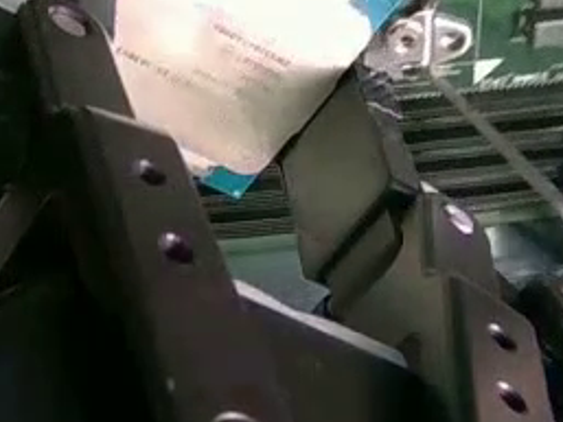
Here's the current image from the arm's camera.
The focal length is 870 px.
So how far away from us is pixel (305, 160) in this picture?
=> about 6.0 in
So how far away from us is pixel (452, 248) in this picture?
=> about 4.6 in
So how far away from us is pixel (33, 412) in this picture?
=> about 2.6 in
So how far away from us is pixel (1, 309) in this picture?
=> about 2.8 in
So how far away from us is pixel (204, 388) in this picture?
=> about 2.6 in
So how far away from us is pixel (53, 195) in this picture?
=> about 3.4 in
